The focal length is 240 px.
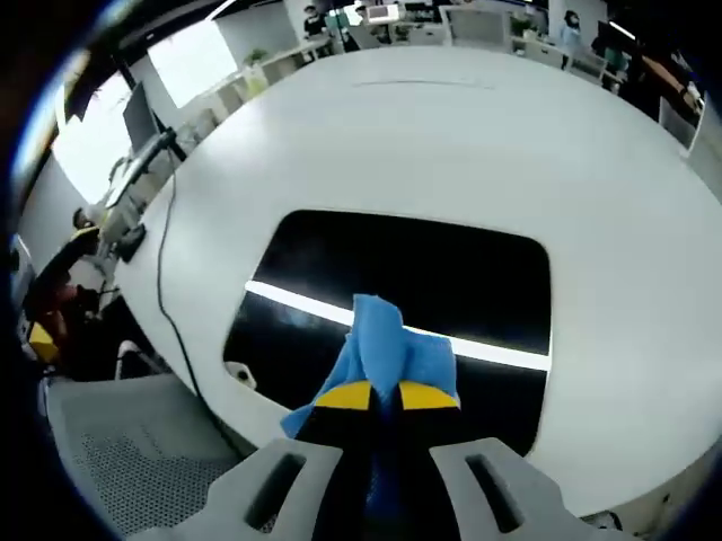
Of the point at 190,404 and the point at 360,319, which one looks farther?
the point at 190,404

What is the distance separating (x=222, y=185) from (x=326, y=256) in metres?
0.25

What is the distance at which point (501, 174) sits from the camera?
7.48 inches

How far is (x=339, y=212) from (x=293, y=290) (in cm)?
7.6

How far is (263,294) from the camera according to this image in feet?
0.57

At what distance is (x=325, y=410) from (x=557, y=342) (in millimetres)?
145

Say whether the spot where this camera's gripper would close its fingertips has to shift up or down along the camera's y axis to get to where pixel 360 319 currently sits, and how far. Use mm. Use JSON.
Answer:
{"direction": "up", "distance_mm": 33}

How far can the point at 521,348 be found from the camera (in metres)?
0.12

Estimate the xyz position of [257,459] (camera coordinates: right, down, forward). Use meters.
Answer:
(-0.033, 0.052, 0.046)

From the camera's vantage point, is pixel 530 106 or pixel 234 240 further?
pixel 530 106

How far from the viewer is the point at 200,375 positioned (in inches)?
6.16

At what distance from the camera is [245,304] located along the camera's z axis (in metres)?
0.17

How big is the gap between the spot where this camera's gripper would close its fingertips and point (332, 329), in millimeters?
49

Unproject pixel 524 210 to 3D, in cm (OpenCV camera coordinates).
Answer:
(12.7, -5.6, 16.7)

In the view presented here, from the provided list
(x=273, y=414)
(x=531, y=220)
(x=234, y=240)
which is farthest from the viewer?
(x=234, y=240)

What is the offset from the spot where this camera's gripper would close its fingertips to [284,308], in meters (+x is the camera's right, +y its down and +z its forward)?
(-0.077, -0.032, 0.037)

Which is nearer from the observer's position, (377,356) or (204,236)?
(377,356)

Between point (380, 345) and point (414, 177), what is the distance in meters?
0.16

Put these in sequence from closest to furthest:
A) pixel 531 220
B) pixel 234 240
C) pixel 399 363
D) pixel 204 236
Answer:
pixel 399 363 → pixel 531 220 → pixel 234 240 → pixel 204 236

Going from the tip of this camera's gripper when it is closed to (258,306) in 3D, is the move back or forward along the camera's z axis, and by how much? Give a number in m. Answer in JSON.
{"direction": "forward", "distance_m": 0.043}

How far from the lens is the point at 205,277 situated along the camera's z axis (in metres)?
0.21

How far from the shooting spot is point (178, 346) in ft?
0.57

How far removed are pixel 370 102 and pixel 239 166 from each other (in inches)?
9.31

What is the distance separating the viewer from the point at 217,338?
170 mm

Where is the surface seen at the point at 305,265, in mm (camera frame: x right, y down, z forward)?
(-53, -9, 179)

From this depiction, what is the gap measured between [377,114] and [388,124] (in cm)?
4.5

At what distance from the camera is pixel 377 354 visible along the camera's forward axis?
0.11m
